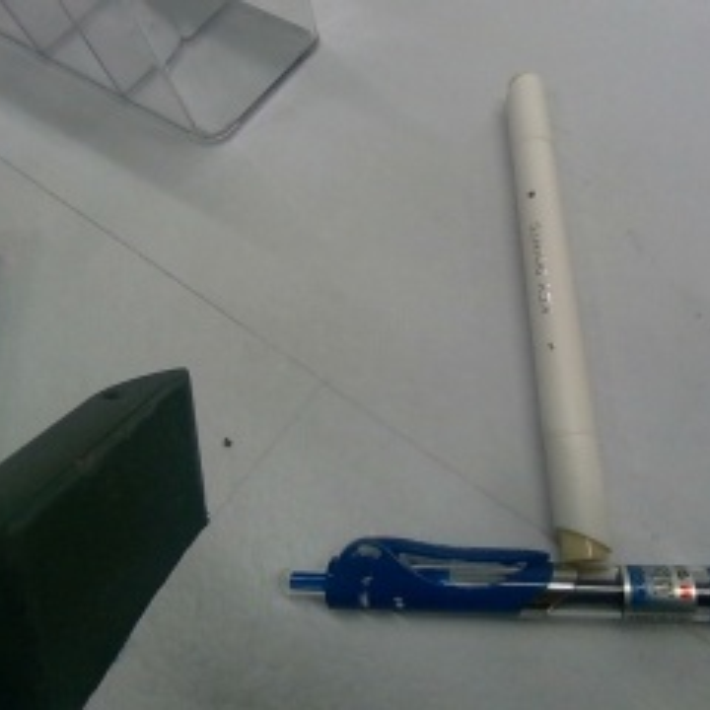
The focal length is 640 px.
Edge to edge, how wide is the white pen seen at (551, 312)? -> About 0.5 inches, judging by the image.
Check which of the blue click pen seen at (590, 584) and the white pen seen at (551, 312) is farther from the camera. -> I think the white pen.
